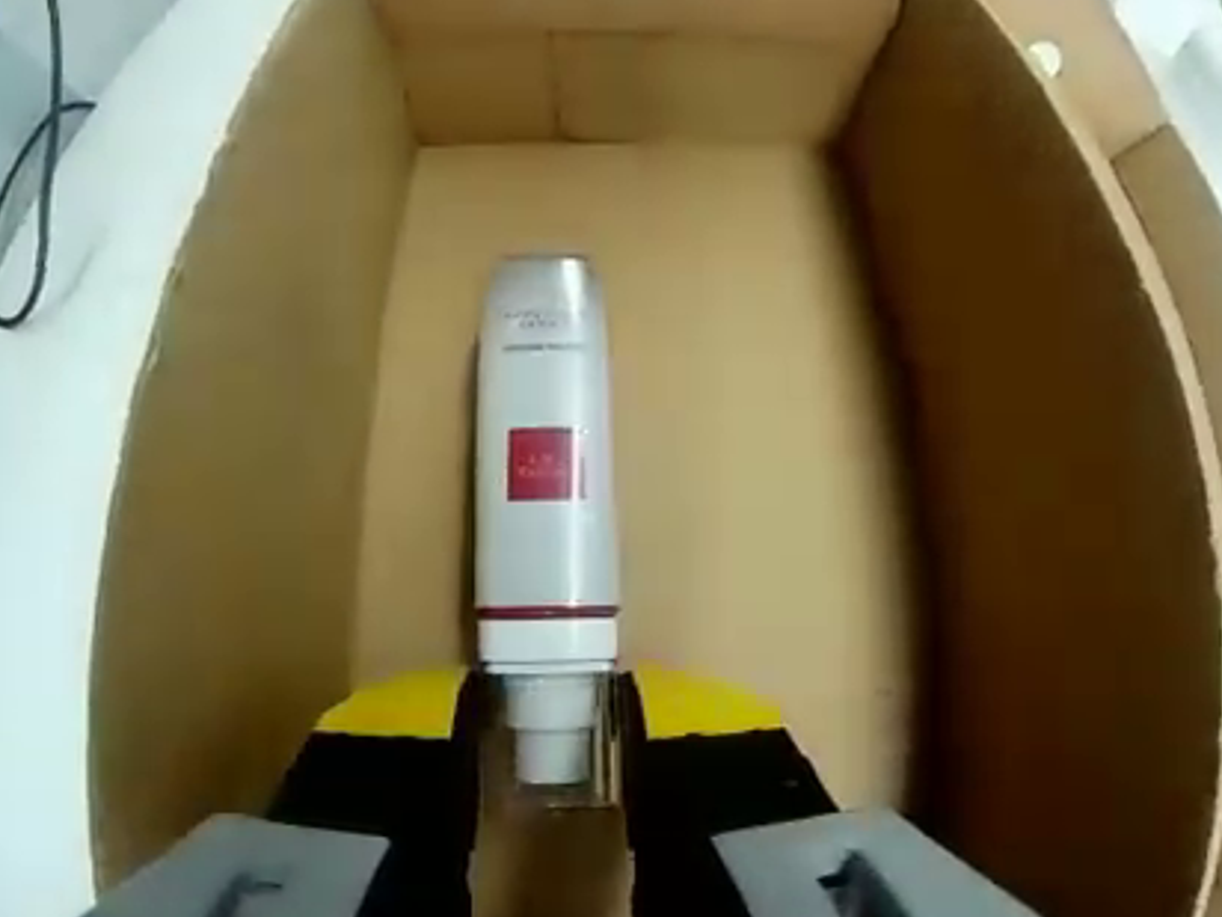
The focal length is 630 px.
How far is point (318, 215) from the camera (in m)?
0.124
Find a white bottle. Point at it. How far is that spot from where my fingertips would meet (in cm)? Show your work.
Where the fingertips would meet: at (598, 654), depth ≈ 12.8 cm
White bottle: at (547, 482), depth ≈ 12.5 cm
Ahead = object depth - fingertip depth = 12.5 - 12.8 = -0.3 cm
Right of the fingertips ≈ -1.1 cm
Down from the fingertips ≈ -3.9 cm
Total distance = √(ahead² + right² + down²) = √((-0.3)² + (-1.1)² + (-3.9)²) = 4.1 cm
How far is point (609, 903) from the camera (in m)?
0.108
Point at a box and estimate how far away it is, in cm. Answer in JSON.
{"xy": [929, 437], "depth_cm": 13.9}
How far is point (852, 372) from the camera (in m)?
0.155
